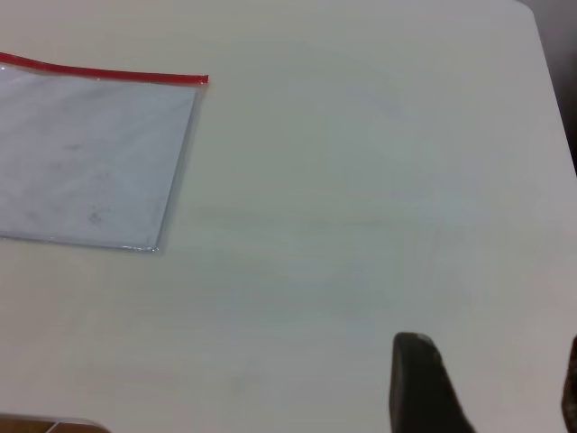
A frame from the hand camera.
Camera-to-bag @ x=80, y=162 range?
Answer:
Depth: 574mm.
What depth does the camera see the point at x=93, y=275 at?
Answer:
Around 510mm.
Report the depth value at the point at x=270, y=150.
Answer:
It's roughly 582mm from the lens.
